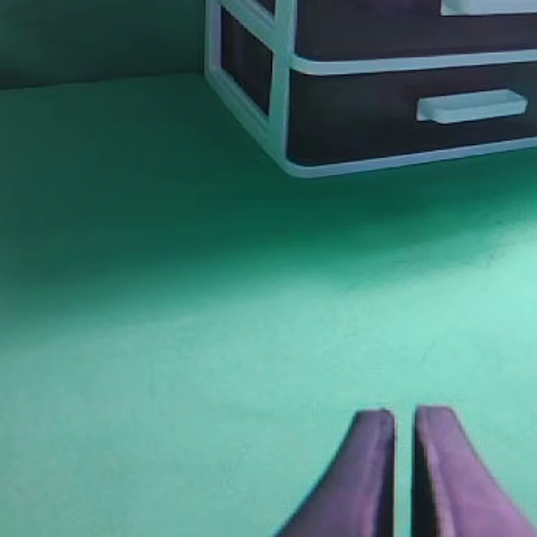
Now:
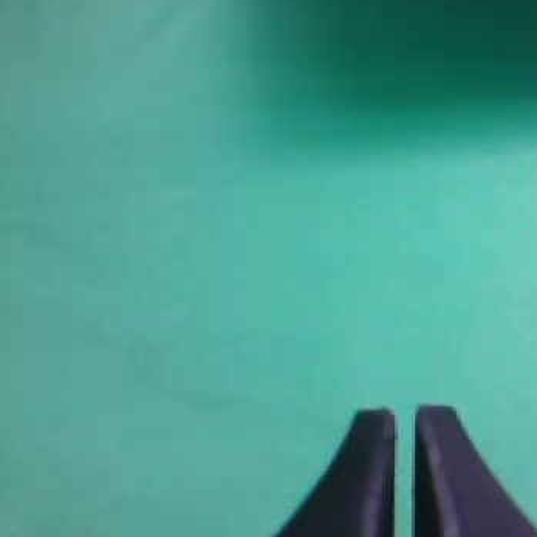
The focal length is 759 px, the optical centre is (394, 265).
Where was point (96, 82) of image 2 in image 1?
out of view
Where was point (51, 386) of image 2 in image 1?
out of view
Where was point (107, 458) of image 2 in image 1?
out of view
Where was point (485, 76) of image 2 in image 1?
[146, 236]
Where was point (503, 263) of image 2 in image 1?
[164, 430]
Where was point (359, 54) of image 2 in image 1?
[20, 219]
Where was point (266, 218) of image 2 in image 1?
out of view
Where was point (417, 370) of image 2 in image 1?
out of view
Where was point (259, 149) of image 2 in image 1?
out of view
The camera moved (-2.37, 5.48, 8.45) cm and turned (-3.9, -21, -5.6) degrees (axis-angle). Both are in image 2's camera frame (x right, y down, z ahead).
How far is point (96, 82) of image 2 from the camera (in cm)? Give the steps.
In image 1: out of view, so can't triangulate
Depth ≈ 48.3 cm
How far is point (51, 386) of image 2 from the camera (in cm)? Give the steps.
In image 1: out of view, so can't triangulate
Depth ≈ 29.1 cm
